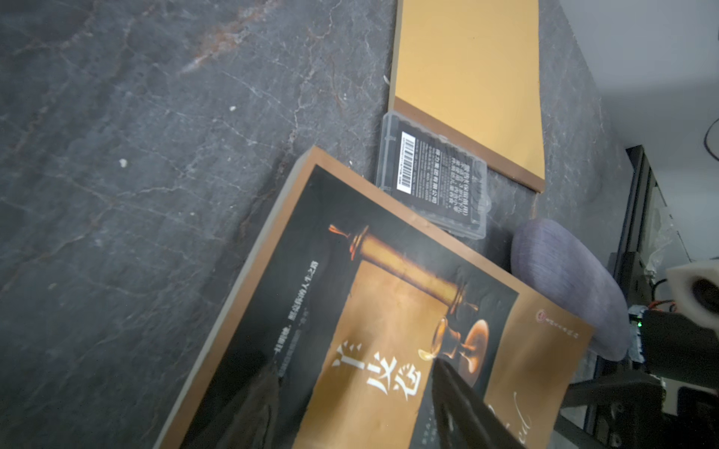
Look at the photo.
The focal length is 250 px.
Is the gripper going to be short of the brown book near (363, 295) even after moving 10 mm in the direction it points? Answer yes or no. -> yes
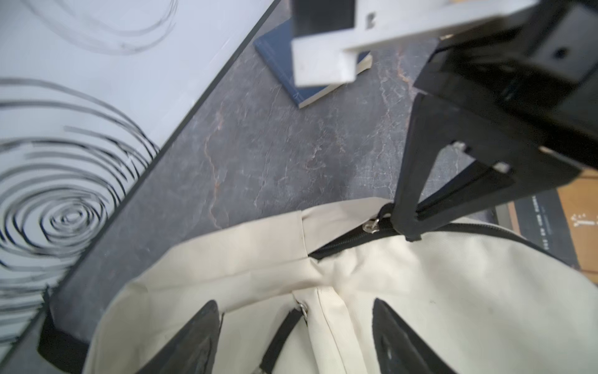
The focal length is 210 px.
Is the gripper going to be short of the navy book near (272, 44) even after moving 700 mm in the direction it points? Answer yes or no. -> no
